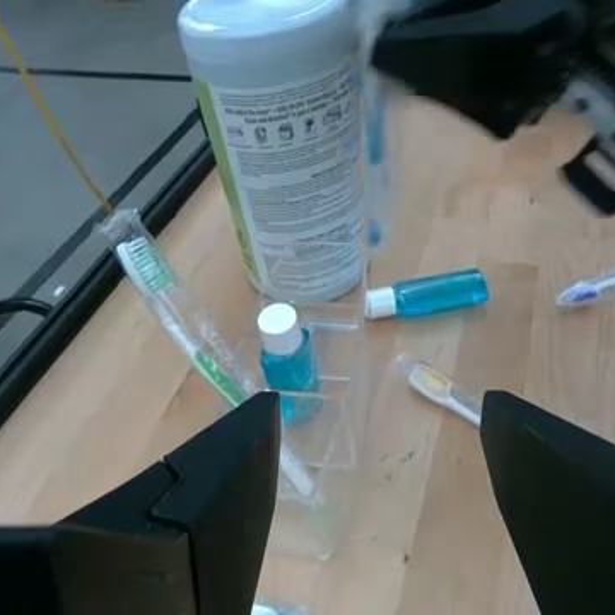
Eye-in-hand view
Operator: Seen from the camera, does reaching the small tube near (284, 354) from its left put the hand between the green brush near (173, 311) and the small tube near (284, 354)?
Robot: yes
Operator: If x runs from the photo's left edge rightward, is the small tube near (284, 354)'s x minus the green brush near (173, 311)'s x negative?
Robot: no
